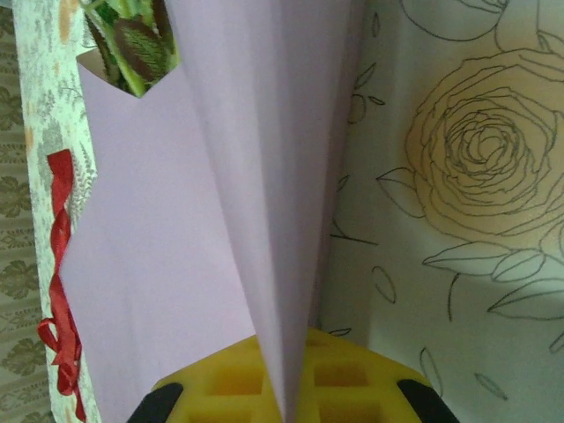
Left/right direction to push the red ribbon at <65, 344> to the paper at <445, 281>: right.
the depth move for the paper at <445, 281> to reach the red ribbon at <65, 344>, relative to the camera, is farther
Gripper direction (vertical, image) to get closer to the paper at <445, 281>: up.
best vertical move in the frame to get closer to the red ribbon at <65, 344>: down
